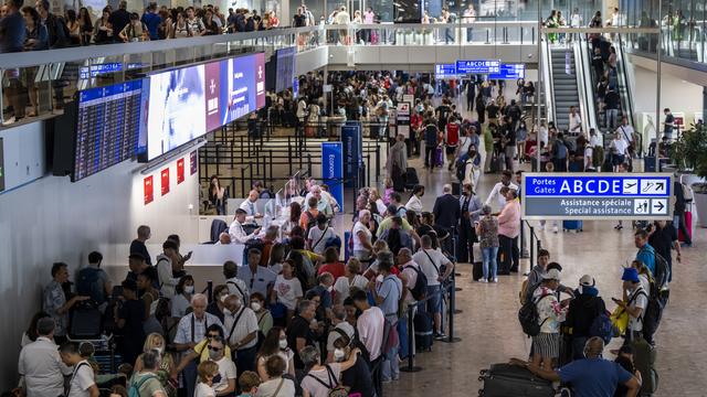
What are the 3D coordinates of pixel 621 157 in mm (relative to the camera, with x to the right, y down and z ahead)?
(5807, -898, 28844)

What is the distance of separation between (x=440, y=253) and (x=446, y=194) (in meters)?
4.67

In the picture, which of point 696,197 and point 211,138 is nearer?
point 696,197

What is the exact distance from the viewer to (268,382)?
10117mm

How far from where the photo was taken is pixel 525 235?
2269 cm

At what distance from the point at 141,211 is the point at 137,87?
2853mm

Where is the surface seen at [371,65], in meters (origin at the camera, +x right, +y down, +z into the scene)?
(0.60, -4.38, 43.78)

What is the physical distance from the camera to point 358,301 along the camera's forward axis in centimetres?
1270

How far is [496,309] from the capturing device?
58.6 ft

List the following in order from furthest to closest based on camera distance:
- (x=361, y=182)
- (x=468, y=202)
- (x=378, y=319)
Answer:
(x=361, y=182) → (x=468, y=202) → (x=378, y=319)

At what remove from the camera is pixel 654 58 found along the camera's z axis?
104 ft

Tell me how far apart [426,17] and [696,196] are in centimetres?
2173

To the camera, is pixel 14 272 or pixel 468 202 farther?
pixel 468 202

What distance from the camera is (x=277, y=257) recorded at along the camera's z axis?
15.0 meters

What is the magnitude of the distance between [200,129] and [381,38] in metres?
24.4

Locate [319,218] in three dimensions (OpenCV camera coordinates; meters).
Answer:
(-0.44, 0.27, 17.44)

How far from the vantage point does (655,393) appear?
13.9 m

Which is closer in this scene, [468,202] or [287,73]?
[468,202]

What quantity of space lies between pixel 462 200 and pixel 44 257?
890 centimetres

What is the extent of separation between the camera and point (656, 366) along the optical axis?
15.0 metres

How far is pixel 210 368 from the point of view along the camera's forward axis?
32.9ft

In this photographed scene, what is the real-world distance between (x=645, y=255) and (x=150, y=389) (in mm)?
7732

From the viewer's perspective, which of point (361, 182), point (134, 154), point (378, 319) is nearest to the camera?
point (378, 319)
